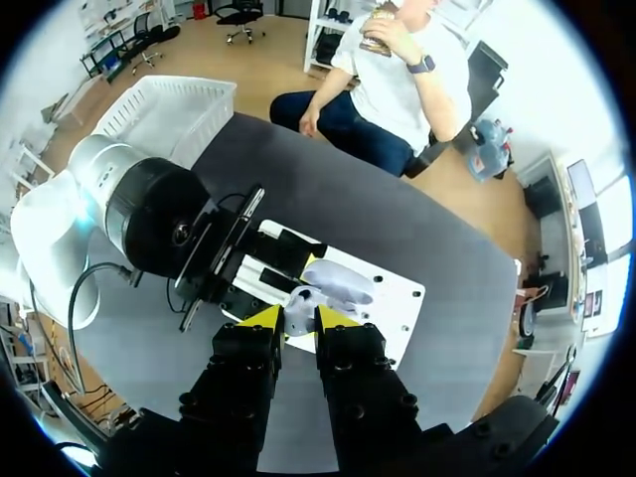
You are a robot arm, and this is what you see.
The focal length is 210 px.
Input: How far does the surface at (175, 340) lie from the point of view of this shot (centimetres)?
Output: 25.5 cm
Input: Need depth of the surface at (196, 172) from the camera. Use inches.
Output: 13.3 in
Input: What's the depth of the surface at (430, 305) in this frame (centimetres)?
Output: 31.5 cm
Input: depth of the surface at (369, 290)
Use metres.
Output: 0.121 m
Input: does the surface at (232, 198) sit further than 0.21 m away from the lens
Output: Yes
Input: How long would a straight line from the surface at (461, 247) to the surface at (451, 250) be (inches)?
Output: 1.4 in
